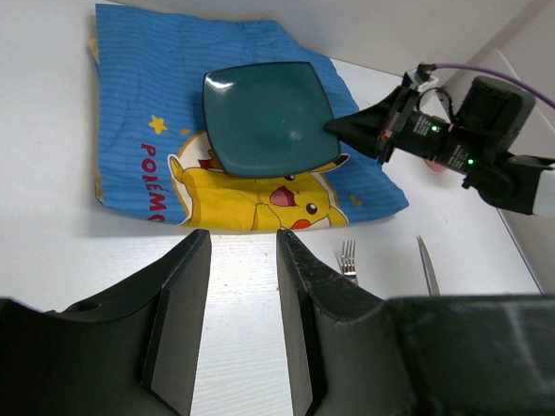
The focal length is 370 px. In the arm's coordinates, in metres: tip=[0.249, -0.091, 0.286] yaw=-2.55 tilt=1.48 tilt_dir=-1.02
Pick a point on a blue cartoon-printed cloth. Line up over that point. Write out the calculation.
Blue cartoon-printed cloth: pixel (160, 175)
Going straight down, the gripper lands at: (139, 352)
Offset right in the image ≈ -0.010 m, ignoring height (the point only appears right of the landing spot because of the viewpoint)
Offset up in the image ≈ 0.206 m
Image right, in the arm's axes = (cos(yaw), sin(yaw)) = (cos(-2.55), sin(-2.55)) = (-0.830, -0.558)
Image up, in the arm's axes = (-sin(yaw), cos(yaw)) = (0.558, -0.830)
Move = offset right × image right + offset up × image up = -0.010 × (-0.830, -0.558) + 0.206 × (0.558, -0.830) = (0.123, -0.165) m
Target = tip + move = (0.249, -0.091) + (0.123, -0.165) = (0.372, -0.256) m
Length of the move = √(0.123² + (-0.165)²) = 0.206 m
Lined up already (within 0.02 m)? 0.206 ≥ 0.02, so no
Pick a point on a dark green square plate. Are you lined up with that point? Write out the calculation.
Dark green square plate: pixel (269, 110)
Going straight down, the gripper lands at: (139, 352)
Offset right in the image ≈ 0.121 m
Offset up in the image ≈ 0.327 m
Image right, in the arm's axes = (cos(yaw), sin(yaw)) = (cos(-2.55), sin(-2.55)) = (-0.830, -0.558)
Image up, in the arm's axes = (-sin(yaw), cos(yaw)) = (0.558, -0.830)
Move = offset right × image right + offset up × image up = 0.121 × (-0.830, -0.558) + 0.327 × (0.558, -0.830) = (0.082, -0.339) m
Target = tip + move = (0.249, -0.091) + (0.082, -0.339) = (0.331, -0.430) m
Length of the move = √(0.082² + (-0.339)²) = 0.349 m
Lined up (within 0.02 m)? 0.349 ≥ 0.02, so no
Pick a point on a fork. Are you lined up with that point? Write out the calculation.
Fork: pixel (346, 264)
Going straight down, the gripper lands at: (139, 352)
Offset right in the image ≈ 0.268 m
Offset up in the image ≈ 0.137 m
Image right, in the arm's axes = (cos(yaw), sin(yaw)) = (cos(-2.55), sin(-2.55)) = (-0.830, -0.558)
Image up, in the arm's axes = (-sin(yaw), cos(yaw)) = (0.558, -0.830)
Move = offset right × image right + offset up × image up = 0.268 × (-0.830, -0.558) + 0.137 × (0.558, -0.830) = (-0.146, -0.263) m
Target = tip + move = (0.249, -0.091) + (-0.146, -0.263) = (0.103, -0.354) m
Length of the move = √((-0.146)² + (-0.263)²) = 0.301 m
Lined up (within 0.02 m)? 0.301 ≥ 0.02, so no
